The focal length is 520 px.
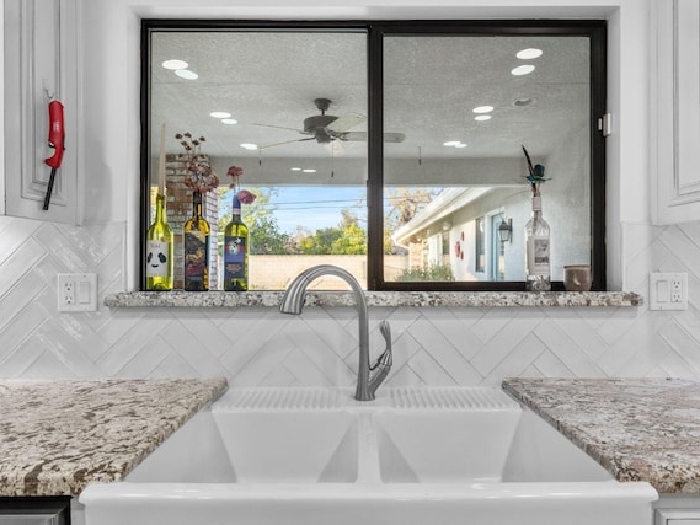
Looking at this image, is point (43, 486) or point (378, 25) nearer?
point (43, 486)

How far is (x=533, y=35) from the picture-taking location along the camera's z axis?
5.51ft

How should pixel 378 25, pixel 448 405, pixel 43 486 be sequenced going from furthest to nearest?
pixel 378 25 → pixel 448 405 → pixel 43 486

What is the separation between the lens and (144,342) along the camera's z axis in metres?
1.55

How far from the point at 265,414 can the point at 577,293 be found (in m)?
0.94

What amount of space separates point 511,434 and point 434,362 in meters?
0.31

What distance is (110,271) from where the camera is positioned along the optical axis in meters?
1.56

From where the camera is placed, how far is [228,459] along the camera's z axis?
131cm

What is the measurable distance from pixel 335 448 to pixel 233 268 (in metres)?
0.63

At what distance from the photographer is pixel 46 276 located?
5.11 feet

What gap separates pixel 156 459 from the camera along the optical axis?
97cm

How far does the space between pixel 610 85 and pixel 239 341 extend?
4.60 feet

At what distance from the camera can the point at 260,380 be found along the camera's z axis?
5.07 feet

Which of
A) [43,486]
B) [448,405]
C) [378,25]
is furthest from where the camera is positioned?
[378,25]

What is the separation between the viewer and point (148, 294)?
1.52 m

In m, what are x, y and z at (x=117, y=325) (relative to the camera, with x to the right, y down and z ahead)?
(-0.68, 0.19, 1.55)

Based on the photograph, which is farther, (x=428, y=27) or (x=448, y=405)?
(x=428, y=27)

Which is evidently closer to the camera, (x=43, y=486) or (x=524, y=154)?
(x=43, y=486)

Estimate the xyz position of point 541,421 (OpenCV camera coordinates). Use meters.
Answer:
(0.44, 0.36, 1.18)

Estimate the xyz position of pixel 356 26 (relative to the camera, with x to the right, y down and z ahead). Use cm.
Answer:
(2, -76, 168)

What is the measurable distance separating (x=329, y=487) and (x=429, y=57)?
4.58 ft

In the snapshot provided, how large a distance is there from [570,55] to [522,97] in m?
0.21

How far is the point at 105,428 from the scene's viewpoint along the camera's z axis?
1.06 meters
